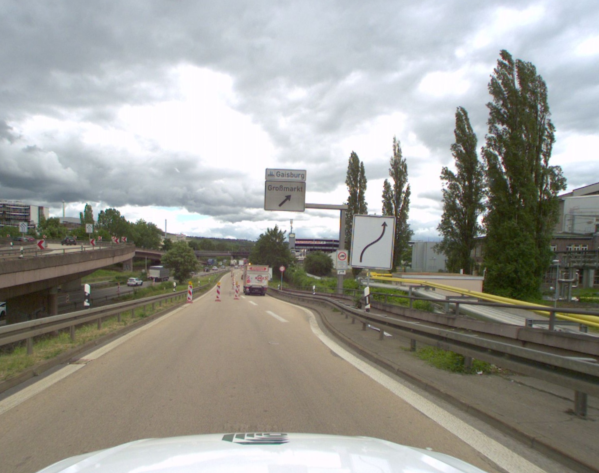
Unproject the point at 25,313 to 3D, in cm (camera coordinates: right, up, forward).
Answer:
(-2111, -572, 2777)

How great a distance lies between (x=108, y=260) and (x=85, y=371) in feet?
84.8

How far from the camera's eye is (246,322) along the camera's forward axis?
14.8 meters

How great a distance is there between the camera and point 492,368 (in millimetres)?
6559

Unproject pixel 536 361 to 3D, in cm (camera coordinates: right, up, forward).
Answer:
(260, -140, 470)

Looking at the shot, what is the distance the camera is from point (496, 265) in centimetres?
5824

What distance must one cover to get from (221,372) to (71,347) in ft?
12.0

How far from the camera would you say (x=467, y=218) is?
7090 centimetres

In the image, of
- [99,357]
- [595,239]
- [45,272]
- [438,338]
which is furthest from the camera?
[595,239]

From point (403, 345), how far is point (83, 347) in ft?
23.5

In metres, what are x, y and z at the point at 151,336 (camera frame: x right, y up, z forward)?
(-4.16, -2.74, 10.47)

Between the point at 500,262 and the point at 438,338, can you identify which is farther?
the point at 500,262

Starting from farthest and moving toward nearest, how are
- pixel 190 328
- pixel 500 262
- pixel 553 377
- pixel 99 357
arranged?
pixel 500 262, pixel 190 328, pixel 99 357, pixel 553 377

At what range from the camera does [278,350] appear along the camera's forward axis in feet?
29.3

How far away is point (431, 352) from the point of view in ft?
26.3

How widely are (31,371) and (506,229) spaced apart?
6136 centimetres

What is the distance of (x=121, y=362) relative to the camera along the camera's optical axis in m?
7.04

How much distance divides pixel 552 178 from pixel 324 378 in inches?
2651

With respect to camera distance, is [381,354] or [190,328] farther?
[190,328]

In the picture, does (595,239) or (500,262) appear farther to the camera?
(595,239)

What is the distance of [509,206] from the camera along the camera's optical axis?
192 ft

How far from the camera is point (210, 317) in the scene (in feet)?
55.0

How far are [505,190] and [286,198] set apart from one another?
42575 millimetres
